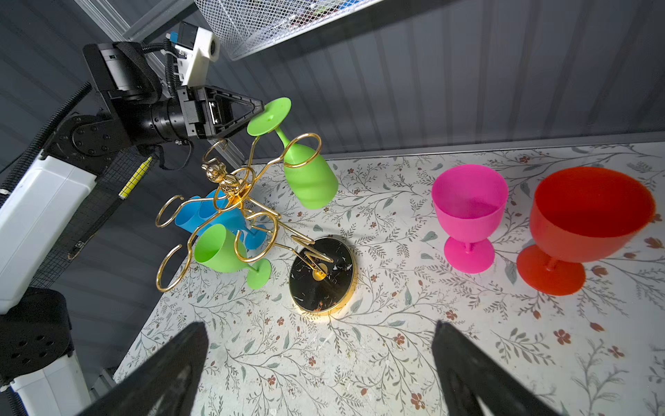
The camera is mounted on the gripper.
Suppose someone mistakenly exchanged the positions of the red plastic goblet at [592, 208] and the disc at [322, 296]. Would the red plastic goblet at [592, 208] end up on the left or right of the disc from this camera's view?
Left

Seen from the wrist camera, if a straight sideways move brings the gripper against the pink plastic goblet at [469, 189], which side of the pink plastic goblet at [469, 189], left or right, stays untouched?
Right

Hauling the disc over to the red plastic goblet at [592, 208], which side of the disc is the trailing side, right or left?
Left

If grasping right here misses the pink plastic goblet at [469, 189], was the gripper too far to the left or right in the camera view?
Left

